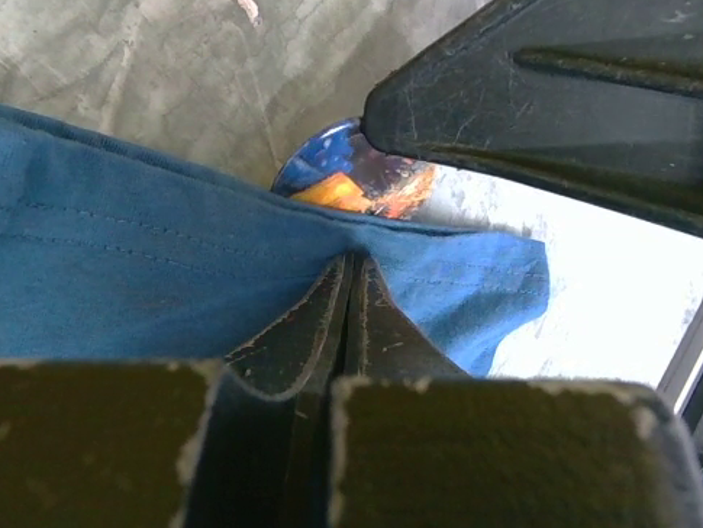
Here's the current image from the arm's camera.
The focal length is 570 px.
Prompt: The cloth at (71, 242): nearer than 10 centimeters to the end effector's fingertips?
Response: yes

